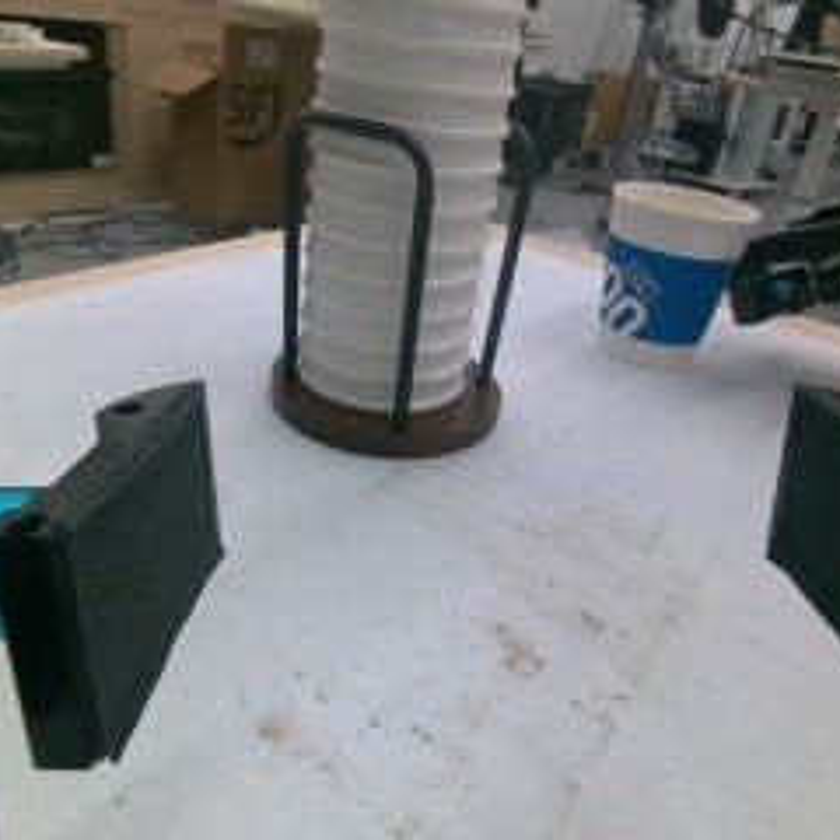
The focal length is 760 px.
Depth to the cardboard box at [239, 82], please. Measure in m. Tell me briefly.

The range from the camera to the cardboard box at [239, 82] is 2.38m.

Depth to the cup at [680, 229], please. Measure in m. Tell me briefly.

The range from the camera to the cup at [680, 229] is 0.39m.

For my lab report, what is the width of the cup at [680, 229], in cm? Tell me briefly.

The width of the cup at [680, 229] is 6cm.

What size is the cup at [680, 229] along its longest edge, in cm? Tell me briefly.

In the real world, the longest dimension of the cup at [680, 229] is about 11cm.

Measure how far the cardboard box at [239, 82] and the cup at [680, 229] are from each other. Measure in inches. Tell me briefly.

The cardboard box at [239, 82] and the cup at [680, 229] sit about 91in from each other.

